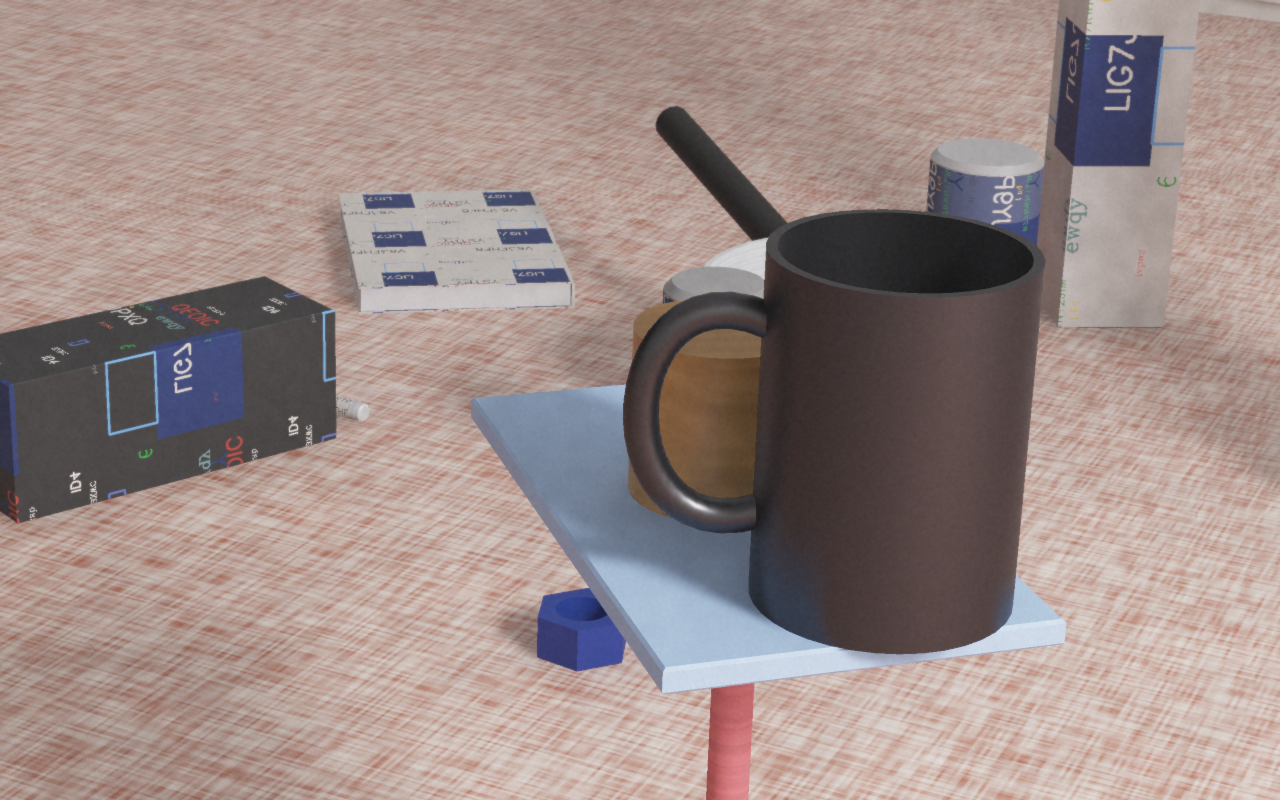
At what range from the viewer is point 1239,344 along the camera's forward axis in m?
1.589

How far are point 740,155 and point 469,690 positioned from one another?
2.827ft

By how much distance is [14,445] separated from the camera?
50.21 inches

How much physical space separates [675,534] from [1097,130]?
862 mm

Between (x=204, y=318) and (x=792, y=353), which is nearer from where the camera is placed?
(x=792, y=353)

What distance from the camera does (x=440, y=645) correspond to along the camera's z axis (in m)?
1.184

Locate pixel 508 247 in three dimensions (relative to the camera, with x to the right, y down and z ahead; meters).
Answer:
(-0.084, -0.097, 1.664)

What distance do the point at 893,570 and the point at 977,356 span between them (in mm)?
62

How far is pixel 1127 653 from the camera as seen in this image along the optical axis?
3.932ft

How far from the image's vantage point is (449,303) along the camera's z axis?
1.599 meters

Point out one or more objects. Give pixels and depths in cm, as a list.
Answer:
- book (452, 252): 165.1 cm
- mug (871, 426): 67.4 cm

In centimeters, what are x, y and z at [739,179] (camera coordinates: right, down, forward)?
(5.7, -12.7, 150.5)

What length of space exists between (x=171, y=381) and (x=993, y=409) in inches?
28.49

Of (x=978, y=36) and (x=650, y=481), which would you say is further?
(x=978, y=36)

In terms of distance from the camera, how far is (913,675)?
1171mm

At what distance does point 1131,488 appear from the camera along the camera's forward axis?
1377 mm

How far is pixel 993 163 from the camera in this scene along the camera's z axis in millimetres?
1501

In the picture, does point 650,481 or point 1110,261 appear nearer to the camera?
point 650,481
